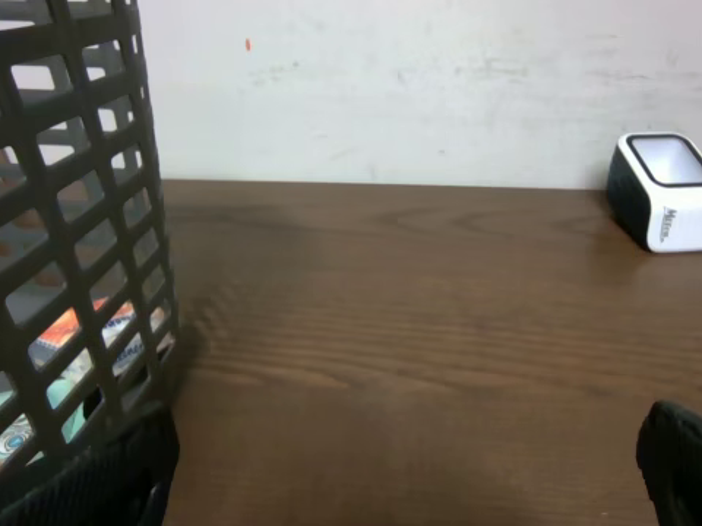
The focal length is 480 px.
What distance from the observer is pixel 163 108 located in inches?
23.93

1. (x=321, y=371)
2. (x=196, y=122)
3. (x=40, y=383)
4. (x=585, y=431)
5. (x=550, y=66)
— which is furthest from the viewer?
(x=196, y=122)

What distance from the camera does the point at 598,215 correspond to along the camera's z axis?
51.5 cm

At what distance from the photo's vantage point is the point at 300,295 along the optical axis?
0.418 meters

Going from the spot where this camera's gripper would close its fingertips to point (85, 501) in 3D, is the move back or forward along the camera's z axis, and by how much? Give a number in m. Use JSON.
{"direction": "back", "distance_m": 0.019}

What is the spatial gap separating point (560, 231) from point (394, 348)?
25.5 centimetres

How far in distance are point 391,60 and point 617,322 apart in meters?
0.369

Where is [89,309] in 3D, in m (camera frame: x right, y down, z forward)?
(-0.116, 0.021, 0.225)

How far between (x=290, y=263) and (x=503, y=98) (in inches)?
12.32

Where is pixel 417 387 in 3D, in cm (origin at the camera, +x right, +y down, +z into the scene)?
(4.6, 8.5, 32.0)

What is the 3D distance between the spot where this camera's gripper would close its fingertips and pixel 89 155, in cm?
18.7

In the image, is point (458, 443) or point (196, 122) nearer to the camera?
point (458, 443)

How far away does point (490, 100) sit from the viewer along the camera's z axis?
540mm

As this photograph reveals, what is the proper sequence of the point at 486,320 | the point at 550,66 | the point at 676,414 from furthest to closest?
the point at 550,66 → the point at 486,320 → the point at 676,414

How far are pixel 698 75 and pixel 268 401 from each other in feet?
1.846

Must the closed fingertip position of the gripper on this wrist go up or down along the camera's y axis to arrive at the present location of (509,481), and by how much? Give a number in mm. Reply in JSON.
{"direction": "down", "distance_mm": 89}

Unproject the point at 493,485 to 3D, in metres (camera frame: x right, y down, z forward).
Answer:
(0.079, 0.124, 0.256)

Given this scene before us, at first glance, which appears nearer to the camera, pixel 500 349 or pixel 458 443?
pixel 458 443

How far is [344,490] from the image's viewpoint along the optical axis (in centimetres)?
26.2

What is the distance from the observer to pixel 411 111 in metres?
0.562

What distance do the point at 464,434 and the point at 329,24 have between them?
451 mm

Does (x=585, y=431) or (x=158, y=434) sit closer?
(x=158, y=434)

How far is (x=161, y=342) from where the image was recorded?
1.075 feet

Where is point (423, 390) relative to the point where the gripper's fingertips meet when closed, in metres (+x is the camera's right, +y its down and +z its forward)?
(0.040, 0.053, 0.224)

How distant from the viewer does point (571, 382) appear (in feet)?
1.032

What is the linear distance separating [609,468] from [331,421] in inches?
6.60

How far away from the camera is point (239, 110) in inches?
23.36
